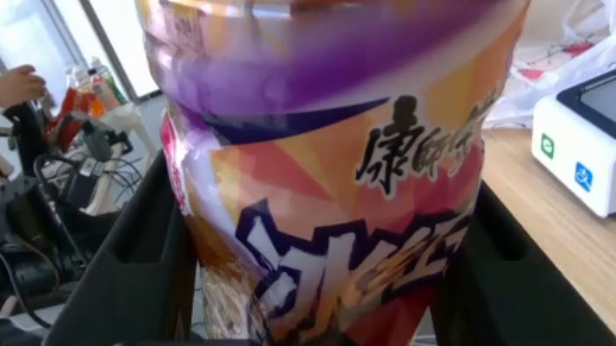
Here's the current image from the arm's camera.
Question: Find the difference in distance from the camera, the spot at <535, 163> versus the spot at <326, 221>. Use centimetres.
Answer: Approximately 33.6 centimetres.

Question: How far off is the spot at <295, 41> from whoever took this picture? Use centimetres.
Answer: Approximately 5.7 centimetres.

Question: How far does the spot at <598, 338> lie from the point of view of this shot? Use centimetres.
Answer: Approximately 7.2 centimetres.

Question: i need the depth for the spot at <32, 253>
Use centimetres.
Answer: Approximately 47.9 centimetres.

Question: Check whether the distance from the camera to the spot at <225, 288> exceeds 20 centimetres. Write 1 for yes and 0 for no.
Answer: 0

